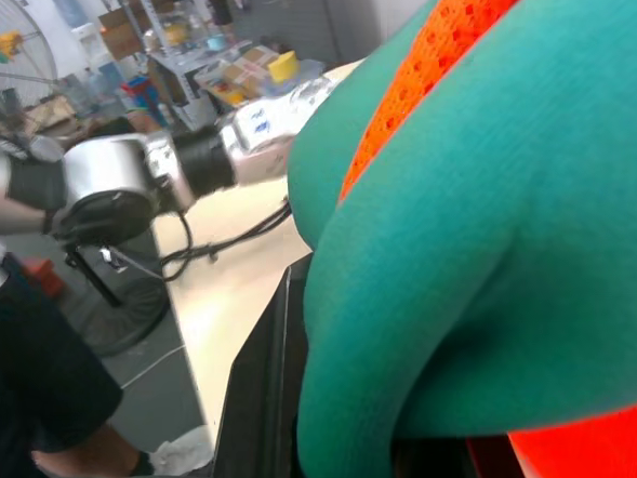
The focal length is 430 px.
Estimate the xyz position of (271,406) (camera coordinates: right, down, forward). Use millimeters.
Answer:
(-7, 24, 60)

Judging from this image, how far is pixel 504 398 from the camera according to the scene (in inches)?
2.09

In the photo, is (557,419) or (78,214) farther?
(78,214)

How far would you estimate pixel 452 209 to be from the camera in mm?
43

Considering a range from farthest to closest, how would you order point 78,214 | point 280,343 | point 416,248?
1. point 78,214
2. point 280,343
3. point 416,248

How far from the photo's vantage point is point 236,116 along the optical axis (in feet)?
1.110

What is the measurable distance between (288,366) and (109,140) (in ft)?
1.034

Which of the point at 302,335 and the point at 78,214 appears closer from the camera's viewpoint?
the point at 302,335

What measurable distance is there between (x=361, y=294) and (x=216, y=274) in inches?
13.81

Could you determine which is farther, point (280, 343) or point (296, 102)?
point (296, 102)

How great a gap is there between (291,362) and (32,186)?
31.2cm

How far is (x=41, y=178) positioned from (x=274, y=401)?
1.036 ft

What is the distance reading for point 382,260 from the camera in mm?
46

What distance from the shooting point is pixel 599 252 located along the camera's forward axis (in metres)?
0.045

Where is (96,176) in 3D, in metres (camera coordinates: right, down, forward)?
(-0.160, -0.045, 0.303)

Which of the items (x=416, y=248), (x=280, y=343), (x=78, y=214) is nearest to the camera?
(x=416, y=248)

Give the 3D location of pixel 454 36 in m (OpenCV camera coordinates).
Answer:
(0.020, -0.029, 0.061)

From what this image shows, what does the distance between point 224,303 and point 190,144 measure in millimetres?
131

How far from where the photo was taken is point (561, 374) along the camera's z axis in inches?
2.03

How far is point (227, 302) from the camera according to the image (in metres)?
0.352

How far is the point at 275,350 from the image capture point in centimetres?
6.5

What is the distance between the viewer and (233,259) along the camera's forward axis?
0.392m

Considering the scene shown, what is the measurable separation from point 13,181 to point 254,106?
0.597 ft
